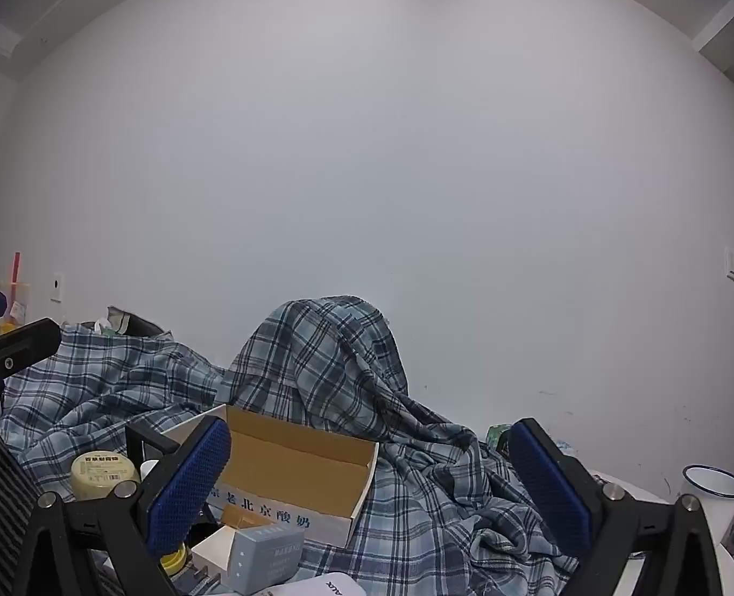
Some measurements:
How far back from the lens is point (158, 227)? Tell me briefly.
Maybe 687 mm.

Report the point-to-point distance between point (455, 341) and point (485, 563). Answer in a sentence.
I'd say 433 mm.

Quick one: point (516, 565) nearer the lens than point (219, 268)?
Yes.

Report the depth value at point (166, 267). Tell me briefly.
Looks like 679 mm.

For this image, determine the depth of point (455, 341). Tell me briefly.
612 mm from the camera.

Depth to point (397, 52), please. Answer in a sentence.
That's 644 mm.

